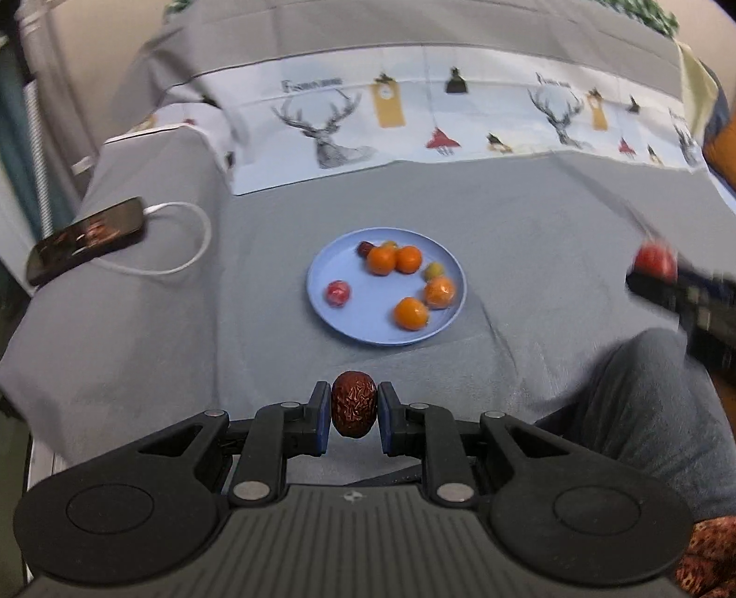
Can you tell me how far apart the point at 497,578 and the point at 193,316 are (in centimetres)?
37.3

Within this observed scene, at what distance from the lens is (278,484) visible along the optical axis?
0.203ft

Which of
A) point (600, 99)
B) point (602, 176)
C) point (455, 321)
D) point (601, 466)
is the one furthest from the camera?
point (600, 99)

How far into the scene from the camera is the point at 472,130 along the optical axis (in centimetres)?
71.0

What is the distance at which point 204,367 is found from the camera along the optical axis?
33.5cm

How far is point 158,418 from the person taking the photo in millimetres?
249

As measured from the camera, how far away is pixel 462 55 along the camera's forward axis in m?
0.628

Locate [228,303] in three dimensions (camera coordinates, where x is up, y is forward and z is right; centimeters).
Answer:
(-0.6, 44.0, -18.8)

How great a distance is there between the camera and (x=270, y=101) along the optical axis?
61.9cm

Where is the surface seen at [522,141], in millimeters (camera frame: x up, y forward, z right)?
(378, 711, 371)

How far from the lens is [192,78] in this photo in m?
0.547

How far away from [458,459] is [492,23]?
0.900 meters

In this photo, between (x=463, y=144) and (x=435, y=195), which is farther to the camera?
(x=463, y=144)

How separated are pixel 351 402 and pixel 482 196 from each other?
549 mm

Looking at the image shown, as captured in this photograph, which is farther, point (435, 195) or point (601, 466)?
point (435, 195)

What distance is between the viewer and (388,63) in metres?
0.629

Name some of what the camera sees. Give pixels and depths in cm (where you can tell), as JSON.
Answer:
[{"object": "wrapped red fruit", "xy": [338, 293], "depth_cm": 41.9}, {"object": "wrinkled dark red date", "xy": [353, 408], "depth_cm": 13.5}, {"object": "phone", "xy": [86, 240], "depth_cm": 27.9}, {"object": "deer-print cloth", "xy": [459, 116], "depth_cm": 70.7}, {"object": "blue plate", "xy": [366, 331], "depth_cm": 40.9}, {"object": "white cable", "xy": [209, 230]}]

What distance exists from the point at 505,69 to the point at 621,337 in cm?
65.8
